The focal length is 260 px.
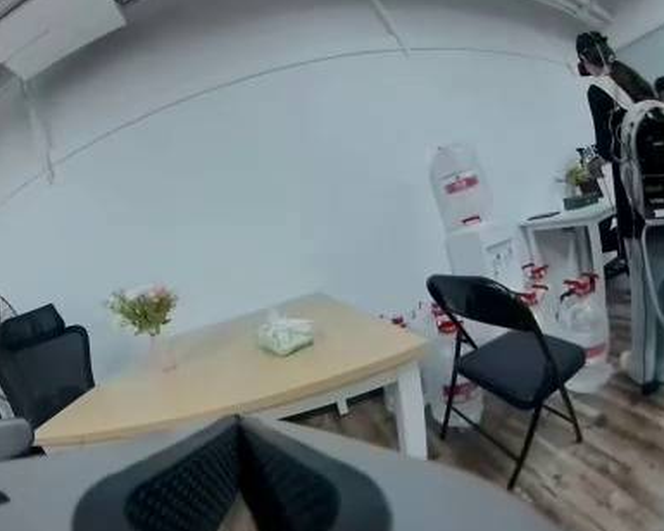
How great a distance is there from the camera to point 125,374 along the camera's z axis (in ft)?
2.268

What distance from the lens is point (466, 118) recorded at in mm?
1711

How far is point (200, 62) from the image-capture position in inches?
51.16

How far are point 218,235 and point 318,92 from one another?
1.050m

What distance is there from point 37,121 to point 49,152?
0.282 m

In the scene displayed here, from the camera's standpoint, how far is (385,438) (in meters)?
1.153

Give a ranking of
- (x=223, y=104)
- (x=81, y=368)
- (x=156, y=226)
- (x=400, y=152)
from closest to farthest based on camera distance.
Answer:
(x=81, y=368), (x=156, y=226), (x=223, y=104), (x=400, y=152)

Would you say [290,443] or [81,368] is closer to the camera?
[290,443]

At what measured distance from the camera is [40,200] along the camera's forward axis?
0.998 meters

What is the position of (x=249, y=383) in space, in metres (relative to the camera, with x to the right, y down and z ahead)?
(-0.161, 0.246, 0.484)

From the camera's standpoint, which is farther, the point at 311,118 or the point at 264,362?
the point at 311,118

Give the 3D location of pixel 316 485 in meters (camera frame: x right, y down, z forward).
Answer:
(0.000, 0.065, 0.063)

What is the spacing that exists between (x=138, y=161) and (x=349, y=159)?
122.1 cm

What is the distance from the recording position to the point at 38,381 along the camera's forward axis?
600mm

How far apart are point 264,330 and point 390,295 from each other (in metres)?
1.007

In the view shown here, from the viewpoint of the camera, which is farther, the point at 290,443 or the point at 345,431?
the point at 345,431

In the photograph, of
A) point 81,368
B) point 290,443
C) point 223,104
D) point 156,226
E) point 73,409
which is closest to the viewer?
point 290,443

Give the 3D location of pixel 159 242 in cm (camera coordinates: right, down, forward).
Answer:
(-92.6, -15.0, 121.5)

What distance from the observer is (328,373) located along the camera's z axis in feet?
1.535

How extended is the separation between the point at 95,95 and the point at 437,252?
2.417m

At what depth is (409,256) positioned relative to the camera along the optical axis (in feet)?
5.137

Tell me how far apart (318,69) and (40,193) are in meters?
1.986

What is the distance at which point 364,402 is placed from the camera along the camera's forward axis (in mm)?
1487
